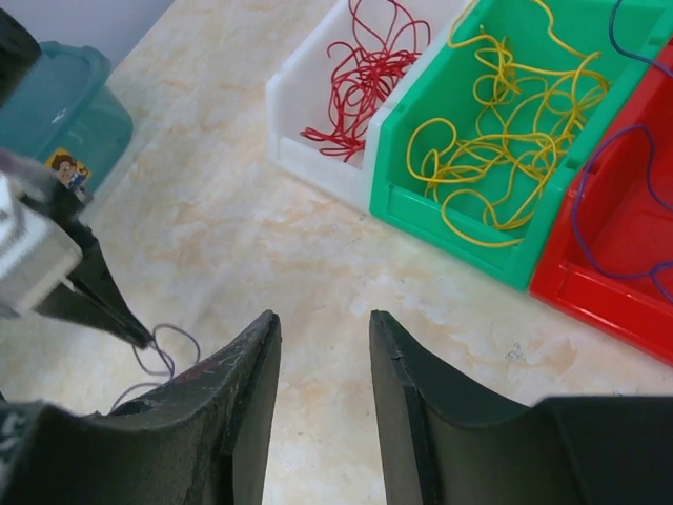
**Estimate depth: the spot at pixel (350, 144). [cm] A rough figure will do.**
The depth is 39 centimetres.

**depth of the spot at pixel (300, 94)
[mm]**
Somewhere near 377 millimetres.

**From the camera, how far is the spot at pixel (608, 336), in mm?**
Around 259 millimetres.

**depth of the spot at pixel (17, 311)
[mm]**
Somewhere near 195 millimetres.

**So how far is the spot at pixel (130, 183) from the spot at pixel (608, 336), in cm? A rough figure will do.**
roughly 48 centimetres

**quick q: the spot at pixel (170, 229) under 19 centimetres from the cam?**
no

